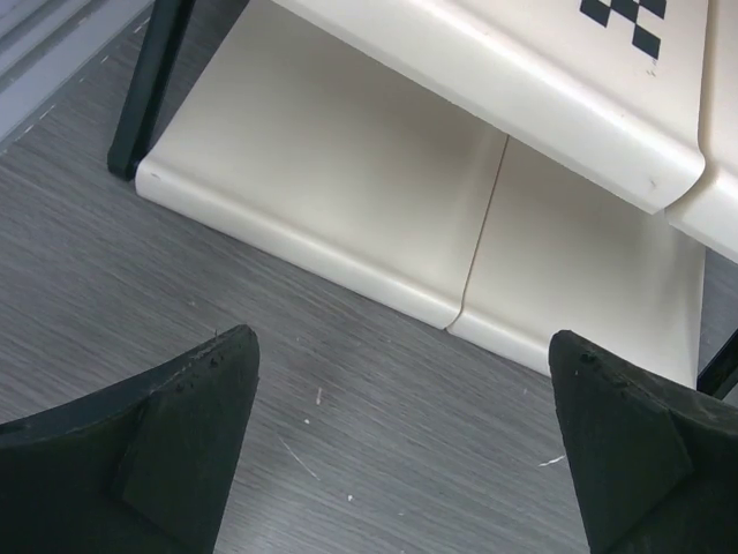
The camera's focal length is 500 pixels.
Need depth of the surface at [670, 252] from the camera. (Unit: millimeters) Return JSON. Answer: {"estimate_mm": 438}
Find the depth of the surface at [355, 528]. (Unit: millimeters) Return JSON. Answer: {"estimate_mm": 314}
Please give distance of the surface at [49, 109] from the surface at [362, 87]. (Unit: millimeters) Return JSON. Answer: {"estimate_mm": 215}
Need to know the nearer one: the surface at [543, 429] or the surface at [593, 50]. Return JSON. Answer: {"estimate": "surface at [593, 50]"}
